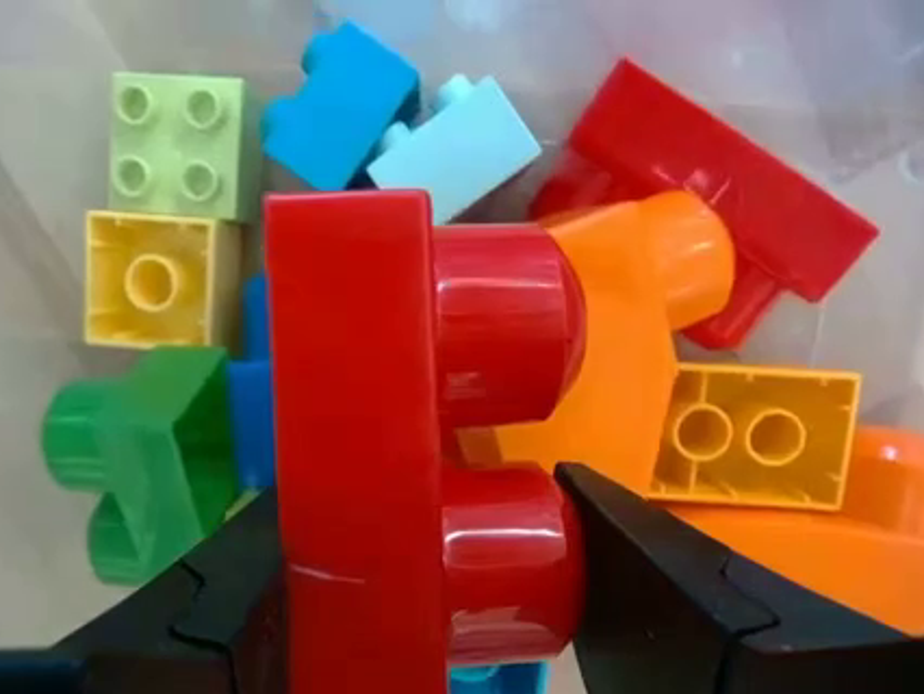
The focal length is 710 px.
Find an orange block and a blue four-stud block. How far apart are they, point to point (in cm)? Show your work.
Orange block: pixel (875, 556), depth: about 15.4 cm
Blue four-stud block: pixel (326, 122), depth: about 14.6 cm
Gap across the image: about 15.1 cm
Depth gap = 15.4 - 14.6 = 0.8 cm
Straight-line distance = sqrt(gap across the image^2 + depth gap^2) = sqrt(15.1^2 + 0.8^2) = 15.1 cm
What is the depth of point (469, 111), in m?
0.145
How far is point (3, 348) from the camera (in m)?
0.198
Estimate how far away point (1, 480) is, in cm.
20.4
